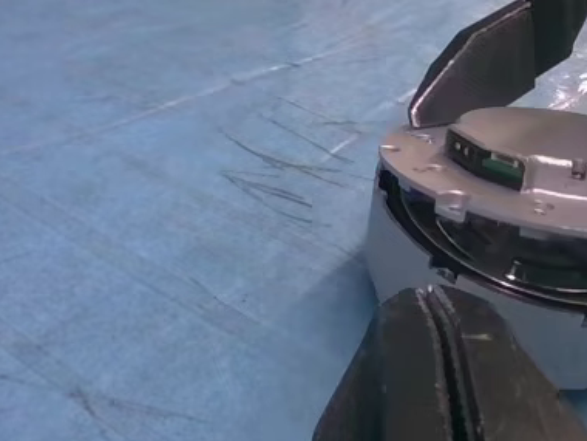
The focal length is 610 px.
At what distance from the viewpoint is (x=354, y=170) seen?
0.238 m

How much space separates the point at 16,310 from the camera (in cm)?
16.7

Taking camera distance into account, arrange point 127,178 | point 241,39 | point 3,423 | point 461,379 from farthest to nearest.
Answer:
1. point 241,39
2. point 127,178
3. point 3,423
4. point 461,379

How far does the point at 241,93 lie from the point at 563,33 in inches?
5.71

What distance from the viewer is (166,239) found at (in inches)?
7.71

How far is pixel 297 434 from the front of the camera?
13.8cm

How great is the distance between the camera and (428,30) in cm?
38.7

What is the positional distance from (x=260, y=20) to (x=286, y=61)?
0.205 ft

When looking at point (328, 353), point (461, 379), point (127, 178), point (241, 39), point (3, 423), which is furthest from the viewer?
point (241, 39)

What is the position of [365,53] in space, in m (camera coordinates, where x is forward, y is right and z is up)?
(0.344, 0.040, 0.092)

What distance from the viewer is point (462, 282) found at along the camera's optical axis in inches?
5.44

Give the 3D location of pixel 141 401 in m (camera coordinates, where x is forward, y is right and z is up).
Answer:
(0.144, -0.035, -0.043)

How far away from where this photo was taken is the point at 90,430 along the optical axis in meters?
0.137

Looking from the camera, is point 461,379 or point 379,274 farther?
point 379,274

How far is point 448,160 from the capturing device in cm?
15.7

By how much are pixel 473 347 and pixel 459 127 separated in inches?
3.66

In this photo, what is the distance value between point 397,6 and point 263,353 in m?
0.331

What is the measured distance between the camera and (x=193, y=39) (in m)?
0.341

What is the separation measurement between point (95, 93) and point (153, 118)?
3.4 centimetres

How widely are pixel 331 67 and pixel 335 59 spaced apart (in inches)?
0.52

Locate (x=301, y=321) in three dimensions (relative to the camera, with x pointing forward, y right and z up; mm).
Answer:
(169, 3, -28)

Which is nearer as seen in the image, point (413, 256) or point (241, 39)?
point (413, 256)

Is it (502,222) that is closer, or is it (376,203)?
(502,222)
